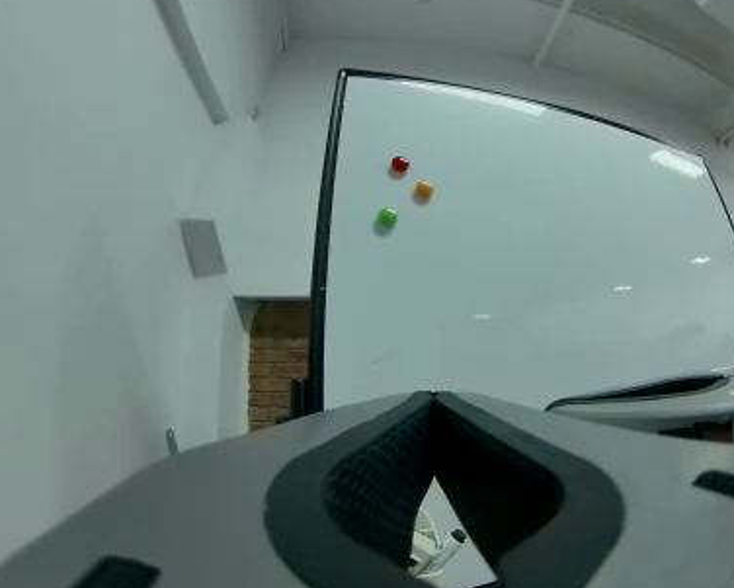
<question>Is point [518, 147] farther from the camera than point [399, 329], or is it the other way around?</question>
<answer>Point [518, 147], I'd say.</answer>
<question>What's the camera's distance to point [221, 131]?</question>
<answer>It's about 1.104 m away.</answer>
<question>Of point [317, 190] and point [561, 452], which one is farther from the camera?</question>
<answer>Point [317, 190] is further away.</answer>
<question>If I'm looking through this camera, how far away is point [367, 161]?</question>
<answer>It's about 0.443 m away.</answer>
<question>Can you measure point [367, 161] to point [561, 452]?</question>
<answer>The distance is about 0.464 m.</answer>
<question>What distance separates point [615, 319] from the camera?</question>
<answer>Roughly 0.384 m.</answer>
